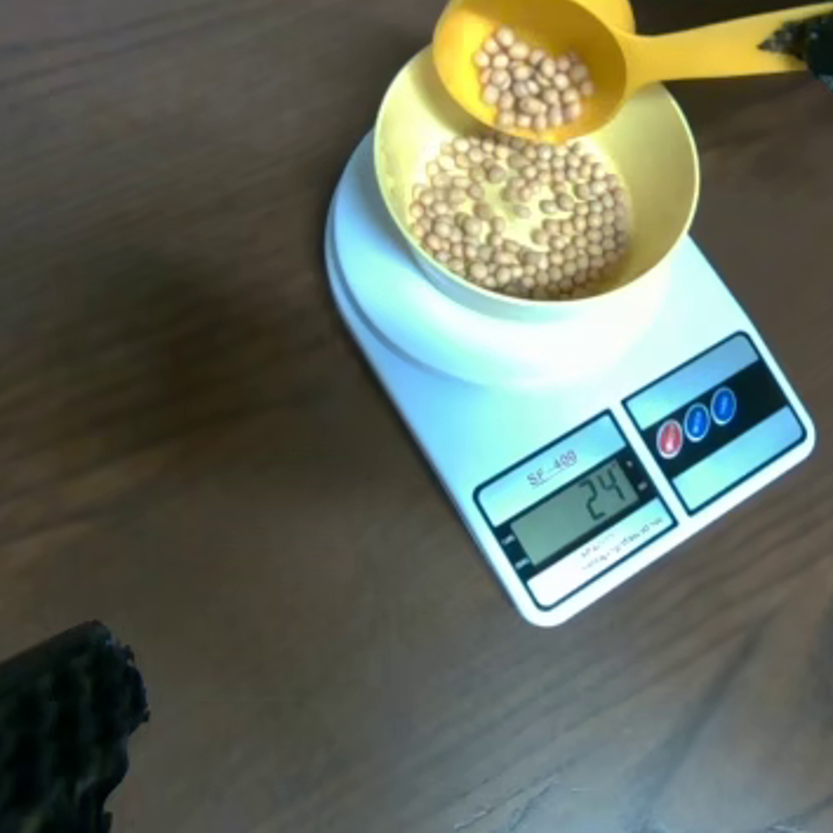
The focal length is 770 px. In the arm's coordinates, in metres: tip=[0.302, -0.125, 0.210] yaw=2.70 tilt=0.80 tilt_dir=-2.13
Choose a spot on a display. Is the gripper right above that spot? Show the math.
Display: pixel (598, 495)
Going straight down, the gripper lands at: (438, 676)
Offset right in the image ≈ 0.061 m
Offset up in the image ≈ 0.069 m
Image right, in the arm's axes = (cos(yaw), sin(yaw)) = (cos(2.70), sin(2.70)) = (-0.904, 0.427)
Image up, in the arm's axes = (-sin(yaw), cos(yaw)) = (-0.427, -0.904)
Move = offset right × image right + offset up × image up = 0.061 × (-0.904, 0.427) + 0.069 × (-0.427, -0.904) = (-0.085, -0.036) m
Target = tip + move = (0.302, -0.125) + (-0.085, -0.036) = (0.217, -0.161) m
Length of the move = √((-0.085)² + (-0.036)²) = 0.092 m
Lined up (within 0.02 m)? 0.092 ≥ 0.02, so no
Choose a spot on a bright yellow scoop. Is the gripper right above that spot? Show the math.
Bright yellow scoop: pixel (634, 55)
Going straight down, the gripper lands at: (438, 676)
Offset right in the image ≈ 0.048 m
Offset up in the image ≈ 0.177 m
Image right, in the arm's axes = (cos(yaw), sin(yaw)) = (cos(2.70), sin(2.70)) = (-0.904, 0.427)
Image up, in the arm's axes = (-sin(yaw), cos(yaw)) = (-0.427, -0.904)
Move = offset right × image right + offset up × image up = 0.048 × (-0.904, 0.427) + 0.177 × (-0.427, -0.904) = (-0.119, -0.140) m
Target = tip + move = (0.302, -0.125) + (-0.119, -0.140) = (0.183, -0.265) m
Length of the move = √((-0.119)² + (-0.140)²) = 0.184 m
Lined up (within 0.02 m)? 0.184 ≥ 0.02, so no
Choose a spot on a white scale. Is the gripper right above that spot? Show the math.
White scale: pixel (603, 429)
Going straight down, the gripper lands at: (438, 676)
Offset right in the image ≈ 0.063 m
Offset up in the image ≈ 0.095 m
Image right, in the arm's axes = (cos(yaw), sin(yaw)) = (cos(2.70), sin(2.70)) = (-0.904, 0.427)
Image up, in the arm's axes = (-sin(yaw), cos(yaw)) = (-0.427, -0.904)
Move = offset right × image right + offset up × image up = 0.063 × (-0.904, 0.427) + 0.095 × (-0.427, -0.904) = (-0.098, -0.059) m
Target = tip + move = (0.302, -0.125) + (-0.098, -0.059) = (0.204, -0.184) m
Length of the move = √((-0.098)² + (-0.059)²) = 0.114 m
Lined up (within 0.02 m)? 0.114 ≥ 0.02, so no
